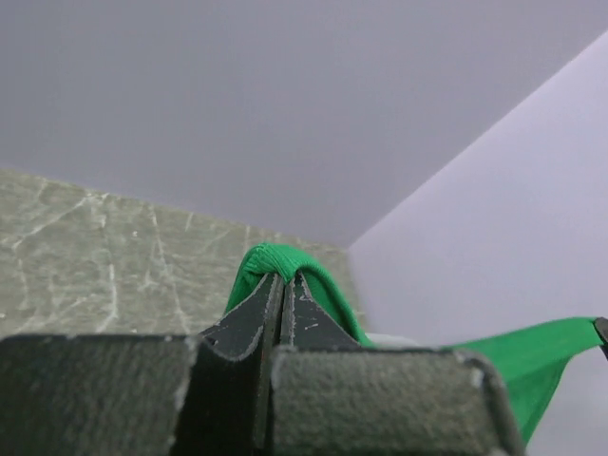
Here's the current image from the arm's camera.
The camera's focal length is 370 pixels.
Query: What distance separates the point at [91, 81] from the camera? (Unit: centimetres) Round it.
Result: Somewhere near 56 centimeters.
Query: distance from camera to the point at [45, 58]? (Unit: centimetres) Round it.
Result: About 52 centimeters from the camera.
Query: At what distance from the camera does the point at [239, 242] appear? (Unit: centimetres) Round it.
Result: About 88 centimeters.
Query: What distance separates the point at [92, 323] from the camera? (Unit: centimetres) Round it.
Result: 57 centimeters or so.
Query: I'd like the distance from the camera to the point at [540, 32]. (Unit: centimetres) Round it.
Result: Roughly 69 centimeters from the viewpoint.
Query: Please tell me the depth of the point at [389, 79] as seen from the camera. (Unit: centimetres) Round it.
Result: The camera is 70 centimeters from the point at [389, 79].
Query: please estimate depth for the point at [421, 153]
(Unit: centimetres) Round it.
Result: The point at [421, 153] sits about 88 centimeters away.
